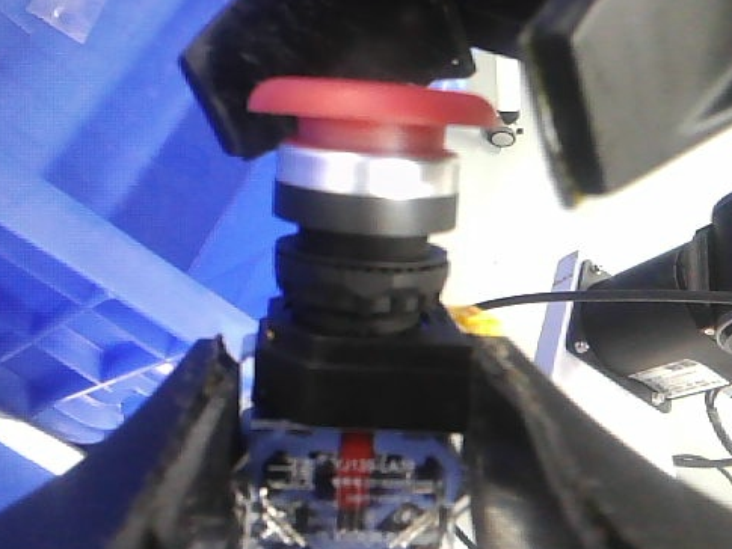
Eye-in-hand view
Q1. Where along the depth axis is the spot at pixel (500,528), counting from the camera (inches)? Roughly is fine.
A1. 4 in

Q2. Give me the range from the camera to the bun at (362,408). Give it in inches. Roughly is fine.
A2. This photo doesn't show any bun.

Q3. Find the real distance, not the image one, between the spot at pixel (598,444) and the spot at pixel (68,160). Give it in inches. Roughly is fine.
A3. 13 in

